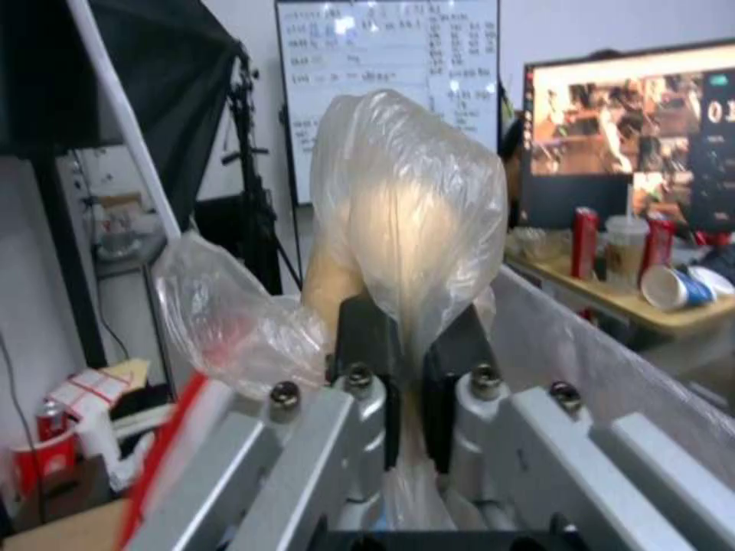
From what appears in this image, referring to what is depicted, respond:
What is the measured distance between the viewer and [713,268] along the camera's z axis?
93.3cm

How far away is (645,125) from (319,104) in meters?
1.664

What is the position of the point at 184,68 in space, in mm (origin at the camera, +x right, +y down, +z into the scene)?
(-500, -420, 1004)

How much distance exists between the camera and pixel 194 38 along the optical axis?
102.1 centimetres

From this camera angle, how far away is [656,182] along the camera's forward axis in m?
0.979

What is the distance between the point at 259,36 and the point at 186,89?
4.293 feet

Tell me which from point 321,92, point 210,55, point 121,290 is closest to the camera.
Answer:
point 210,55

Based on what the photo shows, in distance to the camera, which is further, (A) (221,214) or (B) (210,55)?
(A) (221,214)

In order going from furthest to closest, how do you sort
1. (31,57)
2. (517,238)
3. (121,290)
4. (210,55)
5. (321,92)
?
(321,92)
(121,290)
(517,238)
(210,55)
(31,57)

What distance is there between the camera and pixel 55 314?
1016 millimetres

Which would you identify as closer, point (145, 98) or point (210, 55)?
point (145, 98)

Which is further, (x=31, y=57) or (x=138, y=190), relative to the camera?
(x=138, y=190)

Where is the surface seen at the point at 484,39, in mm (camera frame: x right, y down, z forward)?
(751, -1143, 2394)

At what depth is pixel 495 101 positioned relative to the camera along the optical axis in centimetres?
250.4

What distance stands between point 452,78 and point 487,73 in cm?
25.6

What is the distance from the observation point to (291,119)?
2.170 m

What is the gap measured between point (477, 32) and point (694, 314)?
197.0 cm

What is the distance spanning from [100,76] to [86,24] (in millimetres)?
81

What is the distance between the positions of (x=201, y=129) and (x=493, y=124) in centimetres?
205.0

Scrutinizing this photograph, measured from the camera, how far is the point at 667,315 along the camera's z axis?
2.821ft

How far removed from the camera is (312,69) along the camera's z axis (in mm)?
2146

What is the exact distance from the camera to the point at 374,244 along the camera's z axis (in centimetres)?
12.2

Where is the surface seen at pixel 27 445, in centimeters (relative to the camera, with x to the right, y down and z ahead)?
(-75.8, 28.8, 81.8)
